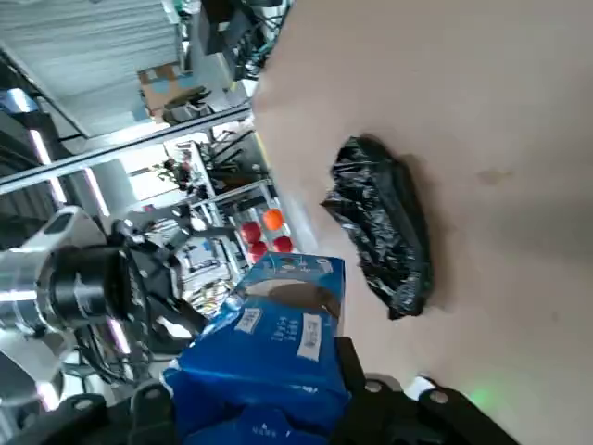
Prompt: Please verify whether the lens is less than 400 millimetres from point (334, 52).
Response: no

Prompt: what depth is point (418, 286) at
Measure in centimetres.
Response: 66.5 centimetres

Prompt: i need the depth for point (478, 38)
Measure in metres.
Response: 0.432 metres

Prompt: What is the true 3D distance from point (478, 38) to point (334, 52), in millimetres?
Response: 357 millimetres

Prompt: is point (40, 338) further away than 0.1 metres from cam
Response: yes

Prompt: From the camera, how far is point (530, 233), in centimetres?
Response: 46.4 centimetres

